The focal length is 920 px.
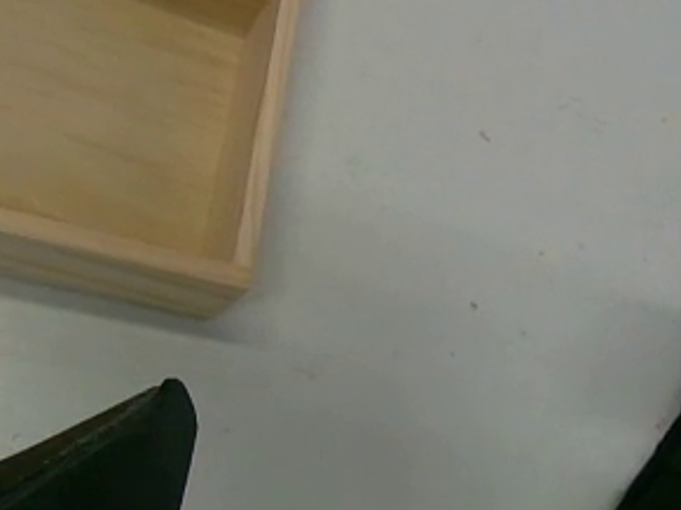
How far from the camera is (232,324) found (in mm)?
330

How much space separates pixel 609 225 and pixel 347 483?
6.72 inches

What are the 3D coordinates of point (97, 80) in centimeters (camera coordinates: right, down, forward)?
(-8.1, -5.9, 33.3)

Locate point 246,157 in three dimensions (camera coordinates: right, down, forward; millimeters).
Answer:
(-29, -31, 302)

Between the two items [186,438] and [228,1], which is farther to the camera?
[228,1]

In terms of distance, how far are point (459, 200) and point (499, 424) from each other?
94 millimetres

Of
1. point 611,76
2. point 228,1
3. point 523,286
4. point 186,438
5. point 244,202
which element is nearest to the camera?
point 186,438

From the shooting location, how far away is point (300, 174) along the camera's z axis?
355 mm

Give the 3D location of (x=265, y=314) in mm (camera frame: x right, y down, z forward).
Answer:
(-26, 22, 335)

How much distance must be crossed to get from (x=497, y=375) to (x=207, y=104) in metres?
0.15

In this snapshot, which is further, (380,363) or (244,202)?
(380,363)

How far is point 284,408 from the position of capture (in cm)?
32.9

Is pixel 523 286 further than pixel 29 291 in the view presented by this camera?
Yes

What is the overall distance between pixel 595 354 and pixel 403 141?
122mm

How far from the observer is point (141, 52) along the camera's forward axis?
1.119 feet

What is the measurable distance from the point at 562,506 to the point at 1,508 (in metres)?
0.30

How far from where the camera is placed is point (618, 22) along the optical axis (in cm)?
44.1

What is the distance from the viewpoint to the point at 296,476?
323 mm

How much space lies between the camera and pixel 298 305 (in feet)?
1.12

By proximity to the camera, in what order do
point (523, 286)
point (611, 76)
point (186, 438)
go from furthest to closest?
point (611, 76), point (523, 286), point (186, 438)

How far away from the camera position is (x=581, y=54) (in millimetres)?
425

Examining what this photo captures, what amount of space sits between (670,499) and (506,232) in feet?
0.45

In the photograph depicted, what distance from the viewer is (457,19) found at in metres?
0.40
